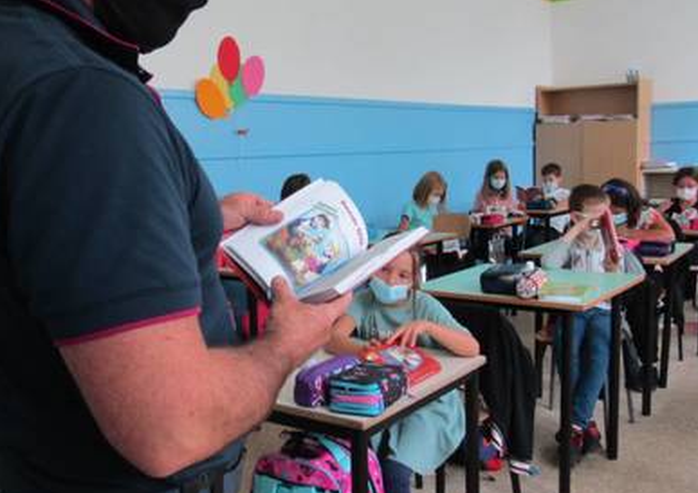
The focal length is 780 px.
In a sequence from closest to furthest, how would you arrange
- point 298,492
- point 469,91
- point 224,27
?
point 298,492, point 224,27, point 469,91

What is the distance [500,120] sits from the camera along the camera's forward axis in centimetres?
771

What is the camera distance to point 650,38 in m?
7.86

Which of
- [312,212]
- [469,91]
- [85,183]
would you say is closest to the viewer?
[85,183]

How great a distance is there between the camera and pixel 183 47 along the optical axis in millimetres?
4462

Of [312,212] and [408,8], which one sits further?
[408,8]

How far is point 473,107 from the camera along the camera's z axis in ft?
23.7

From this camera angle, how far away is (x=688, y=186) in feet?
19.0

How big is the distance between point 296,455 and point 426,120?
189 inches

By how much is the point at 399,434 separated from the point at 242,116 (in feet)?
9.70

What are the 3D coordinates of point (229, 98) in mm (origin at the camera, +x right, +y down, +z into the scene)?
(-729, -904, 4760)

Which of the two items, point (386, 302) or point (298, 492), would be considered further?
point (386, 302)

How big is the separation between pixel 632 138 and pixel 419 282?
5.62 meters

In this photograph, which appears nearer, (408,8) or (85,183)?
(85,183)

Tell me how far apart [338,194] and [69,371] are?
576 mm

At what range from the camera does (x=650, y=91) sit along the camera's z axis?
785 centimetres

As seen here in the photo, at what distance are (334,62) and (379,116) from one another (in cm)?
64

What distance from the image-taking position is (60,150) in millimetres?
617

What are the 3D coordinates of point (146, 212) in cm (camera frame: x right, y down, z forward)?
(-16, -3, 62)

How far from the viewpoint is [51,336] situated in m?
0.64

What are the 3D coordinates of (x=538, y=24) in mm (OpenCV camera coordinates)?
(1963, -2307, 8240)

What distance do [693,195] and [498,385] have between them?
12.6 ft

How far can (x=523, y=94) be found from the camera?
813cm
